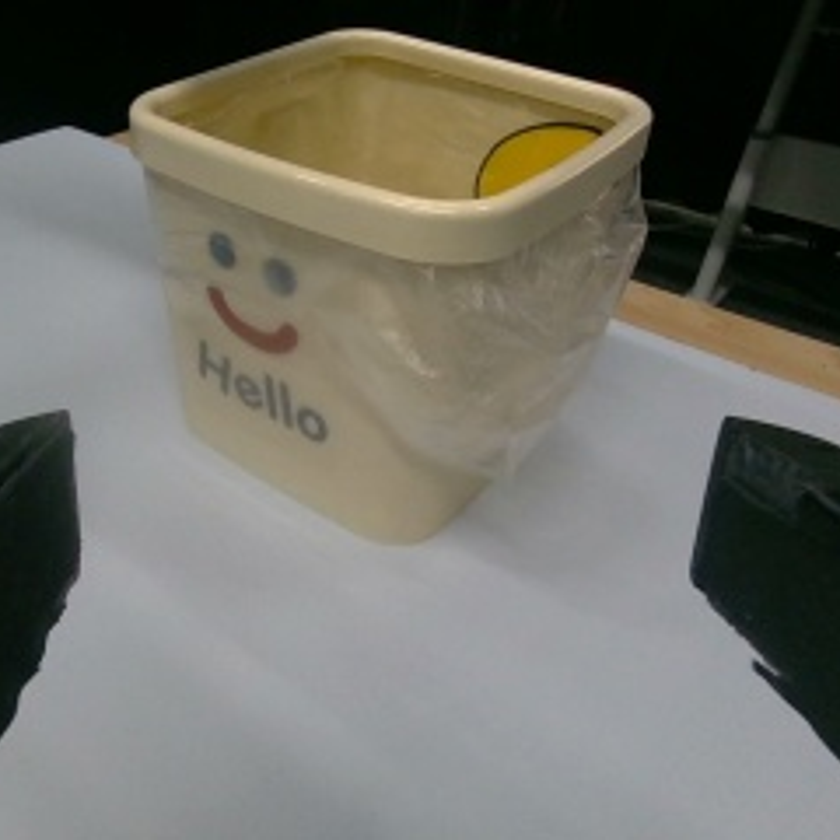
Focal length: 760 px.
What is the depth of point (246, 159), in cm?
24.3
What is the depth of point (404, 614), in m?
0.28
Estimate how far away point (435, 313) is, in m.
0.23
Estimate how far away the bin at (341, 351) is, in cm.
28.2
